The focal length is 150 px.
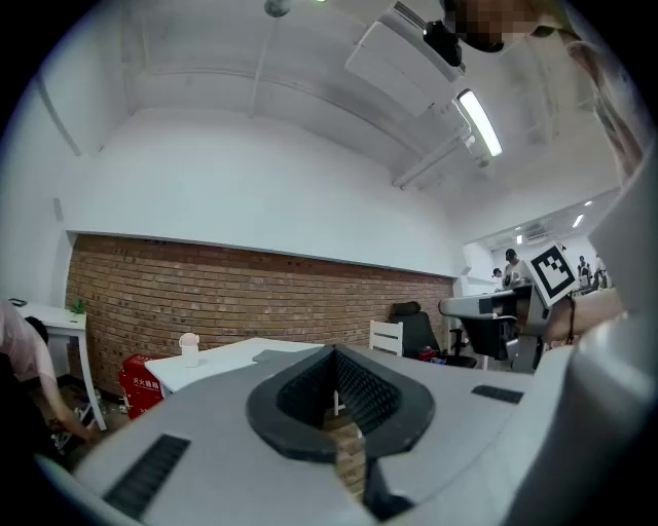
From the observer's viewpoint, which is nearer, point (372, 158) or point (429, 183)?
point (372, 158)

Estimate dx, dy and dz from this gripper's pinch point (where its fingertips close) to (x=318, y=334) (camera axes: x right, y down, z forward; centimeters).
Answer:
(-12.0, 56.7, 118.7)

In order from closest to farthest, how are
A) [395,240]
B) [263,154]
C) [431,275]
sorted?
1. [263,154]
2. [395,240]
3. [431,275]

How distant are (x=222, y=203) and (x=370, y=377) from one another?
1412mm

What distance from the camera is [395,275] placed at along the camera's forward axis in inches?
74.80

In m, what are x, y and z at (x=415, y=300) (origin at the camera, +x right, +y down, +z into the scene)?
(1.197, 0.513, 2.001)

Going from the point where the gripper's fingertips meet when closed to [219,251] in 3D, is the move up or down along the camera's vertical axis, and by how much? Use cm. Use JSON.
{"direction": "up", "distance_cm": 15.8}

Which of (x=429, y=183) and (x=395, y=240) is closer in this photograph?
(x=395, y=240)

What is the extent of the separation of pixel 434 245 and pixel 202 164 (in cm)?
322.5

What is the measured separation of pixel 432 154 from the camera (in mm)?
1558

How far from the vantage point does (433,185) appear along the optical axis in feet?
8.356

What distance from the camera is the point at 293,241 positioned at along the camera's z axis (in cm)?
125.1

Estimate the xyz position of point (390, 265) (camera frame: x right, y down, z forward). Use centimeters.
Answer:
(68.1, 1.6, 171.7)

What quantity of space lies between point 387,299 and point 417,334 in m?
0.521

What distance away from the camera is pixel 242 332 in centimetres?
103.2

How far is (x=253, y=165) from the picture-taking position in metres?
1.212

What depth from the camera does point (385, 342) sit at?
1221 mm

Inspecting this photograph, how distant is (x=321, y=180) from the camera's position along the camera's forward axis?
1.528m

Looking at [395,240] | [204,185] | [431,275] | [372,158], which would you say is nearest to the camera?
[204,185]

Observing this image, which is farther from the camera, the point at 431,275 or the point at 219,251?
the point at 431,275

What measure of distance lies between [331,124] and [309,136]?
12.63 inches

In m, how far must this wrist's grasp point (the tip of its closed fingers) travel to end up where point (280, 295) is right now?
1.220

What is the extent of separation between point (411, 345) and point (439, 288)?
1.582 m

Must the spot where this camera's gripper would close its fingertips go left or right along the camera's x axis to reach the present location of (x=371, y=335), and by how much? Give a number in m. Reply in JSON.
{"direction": "right", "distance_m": 0.381}

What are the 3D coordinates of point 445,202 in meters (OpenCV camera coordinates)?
(2.681, -1.438, 3.007)

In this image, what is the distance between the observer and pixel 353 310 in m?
1.511

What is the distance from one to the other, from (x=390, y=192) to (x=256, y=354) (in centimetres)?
239.5
